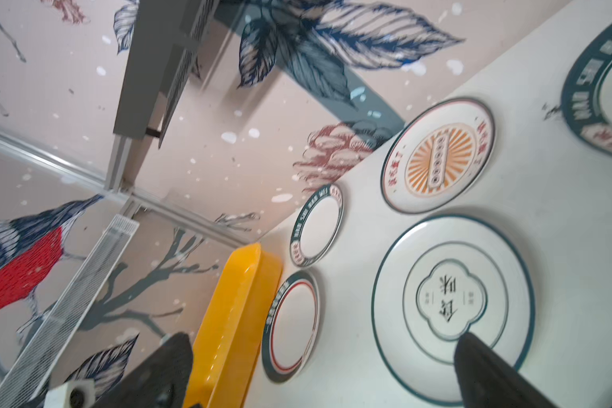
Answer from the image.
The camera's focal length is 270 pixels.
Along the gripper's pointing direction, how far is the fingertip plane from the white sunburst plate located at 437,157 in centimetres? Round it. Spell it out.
thirty-one centimetres
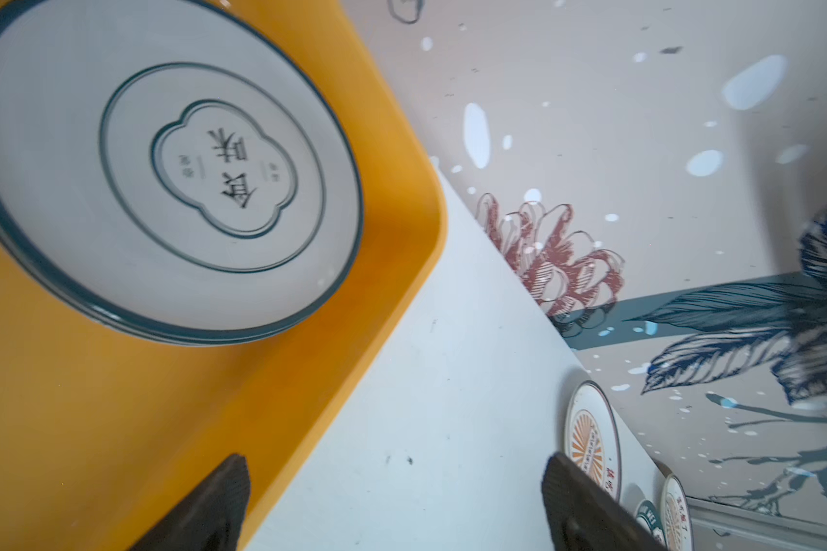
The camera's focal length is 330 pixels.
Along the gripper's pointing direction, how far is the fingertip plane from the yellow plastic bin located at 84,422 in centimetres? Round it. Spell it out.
five centimetres
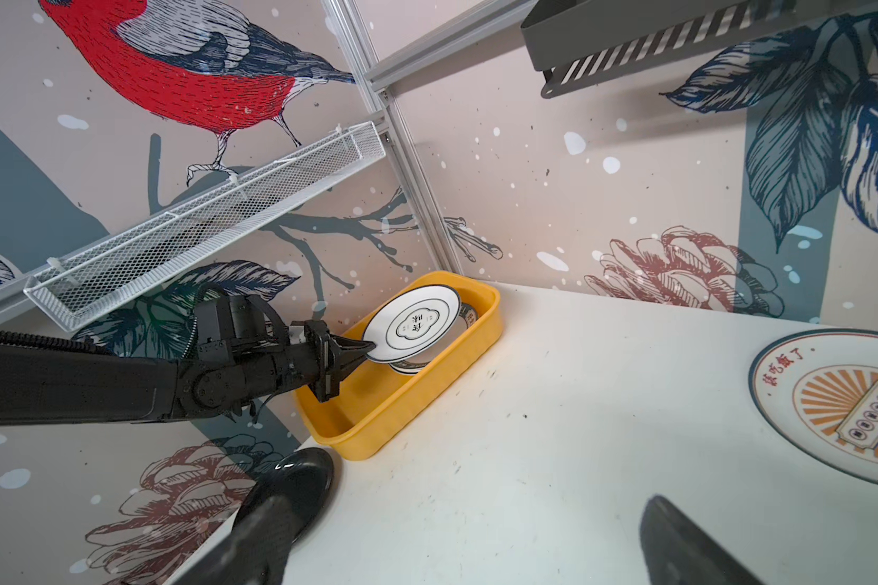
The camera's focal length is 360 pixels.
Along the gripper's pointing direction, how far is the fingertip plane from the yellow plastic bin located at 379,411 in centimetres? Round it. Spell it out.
thirty-one centimetres
